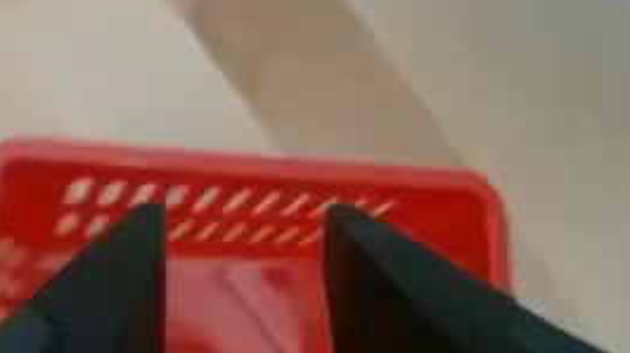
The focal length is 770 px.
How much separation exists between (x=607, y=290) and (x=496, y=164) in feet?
0.171

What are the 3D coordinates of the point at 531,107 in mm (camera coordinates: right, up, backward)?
(69, 23, -264)

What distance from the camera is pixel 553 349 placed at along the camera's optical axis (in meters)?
0.072

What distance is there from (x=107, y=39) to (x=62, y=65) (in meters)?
0.015

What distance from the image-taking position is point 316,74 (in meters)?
0.236

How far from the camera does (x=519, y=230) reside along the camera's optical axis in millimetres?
253

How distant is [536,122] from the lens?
0.263 m

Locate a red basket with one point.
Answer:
(235, 285)

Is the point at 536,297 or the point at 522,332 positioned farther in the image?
the point at 536,297

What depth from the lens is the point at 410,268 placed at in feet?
0.289

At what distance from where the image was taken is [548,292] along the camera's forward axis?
253 millimetres

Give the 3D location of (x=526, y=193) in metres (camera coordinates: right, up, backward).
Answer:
(0.065, -0.005, -0.257)

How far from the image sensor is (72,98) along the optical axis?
0.677ft

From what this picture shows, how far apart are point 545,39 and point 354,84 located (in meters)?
0.074

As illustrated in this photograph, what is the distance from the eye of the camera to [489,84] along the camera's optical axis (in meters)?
0.259

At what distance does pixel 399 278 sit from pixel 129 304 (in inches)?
1.15
